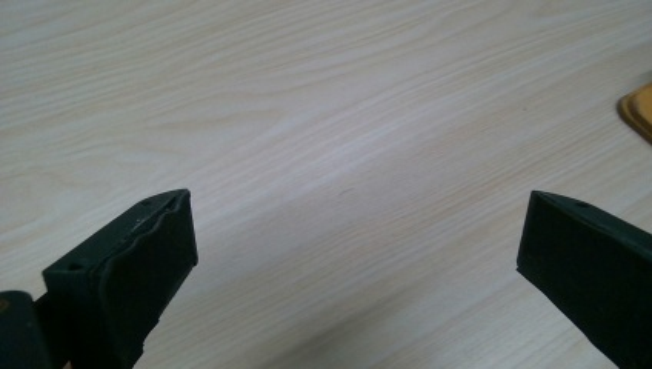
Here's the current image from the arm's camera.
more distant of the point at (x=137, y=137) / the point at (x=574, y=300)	the point at (x=137, y=137)
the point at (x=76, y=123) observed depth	17.8 centimetres
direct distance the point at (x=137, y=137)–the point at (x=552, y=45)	26.8 centimetres
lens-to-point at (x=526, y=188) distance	17.4 centimetres
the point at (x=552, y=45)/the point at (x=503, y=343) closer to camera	the point at (x=503, y=343)
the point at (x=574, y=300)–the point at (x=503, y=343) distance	8.0 centimetres
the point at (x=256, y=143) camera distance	17.8 centimetres
